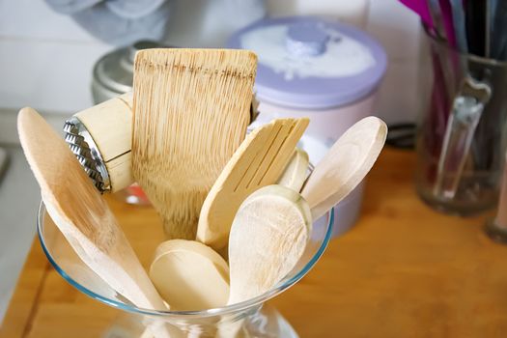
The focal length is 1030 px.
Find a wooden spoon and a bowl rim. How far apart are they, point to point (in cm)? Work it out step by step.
Wooden spoon: pixel (83, 212), depth ≈ 59.4 cm
Bowl rim: pixel (184, 314), depth ≈ 60.8 cm
Offset across the image ≈ 8.4 cm
Depth offset = 60.8 - 59.4 = 1.4 cm
Straight-line distance = sqrt(offset across the image^2 + depth offset^2) = sqrt(8.4^2 + 1.4^2) = 8.5 cm
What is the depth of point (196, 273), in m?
0.663
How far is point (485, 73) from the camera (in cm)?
89.8
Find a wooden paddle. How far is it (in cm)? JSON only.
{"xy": [186, 126], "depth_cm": 65.8}
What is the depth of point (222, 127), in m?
0.661
